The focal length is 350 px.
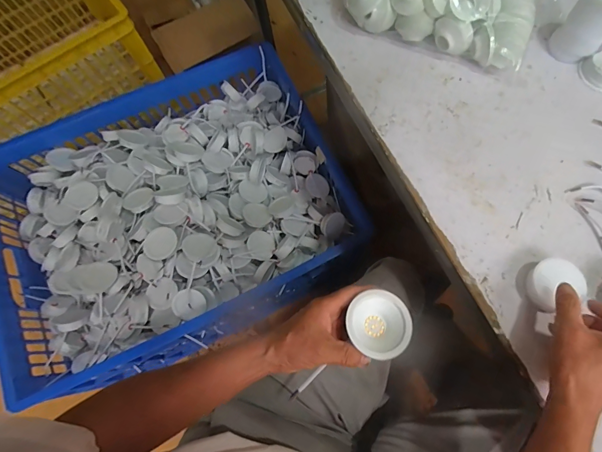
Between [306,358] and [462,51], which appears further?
[462,51]

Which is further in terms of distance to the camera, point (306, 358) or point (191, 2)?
point (191, 2)

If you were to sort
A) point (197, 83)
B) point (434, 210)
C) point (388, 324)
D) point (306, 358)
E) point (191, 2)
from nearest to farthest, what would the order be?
point (306, 358) < point (388, 324) < point (434, 210) < point (197, 83) < point (191, 2)

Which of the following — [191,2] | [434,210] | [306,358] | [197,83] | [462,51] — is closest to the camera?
[306,358]

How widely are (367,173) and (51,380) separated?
34.57 inches

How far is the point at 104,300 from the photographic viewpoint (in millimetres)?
830

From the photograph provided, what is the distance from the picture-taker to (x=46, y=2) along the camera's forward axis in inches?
53.50

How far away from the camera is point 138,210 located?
2.852 feet

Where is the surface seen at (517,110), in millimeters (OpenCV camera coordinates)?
(320, -170, 483)

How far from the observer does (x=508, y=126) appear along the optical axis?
0.473m

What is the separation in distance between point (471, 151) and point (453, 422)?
39.5cm

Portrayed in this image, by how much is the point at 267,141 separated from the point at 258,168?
81 mm

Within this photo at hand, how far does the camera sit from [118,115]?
3.412 ft

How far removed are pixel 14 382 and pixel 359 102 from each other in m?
0.885

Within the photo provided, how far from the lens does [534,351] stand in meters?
0.380

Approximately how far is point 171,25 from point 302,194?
84.1 centimetres

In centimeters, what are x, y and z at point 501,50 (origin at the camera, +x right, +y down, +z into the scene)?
(28.3, -24.6, 46.2)

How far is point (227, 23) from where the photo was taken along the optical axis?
1371 millimetres

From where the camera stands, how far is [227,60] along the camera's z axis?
3.351 feet

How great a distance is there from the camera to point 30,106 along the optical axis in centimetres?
123.5

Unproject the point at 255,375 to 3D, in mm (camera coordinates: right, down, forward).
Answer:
(-46, 156, 368)

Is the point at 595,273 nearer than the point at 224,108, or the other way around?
the point at 595,273

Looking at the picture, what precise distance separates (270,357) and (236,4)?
1.398m
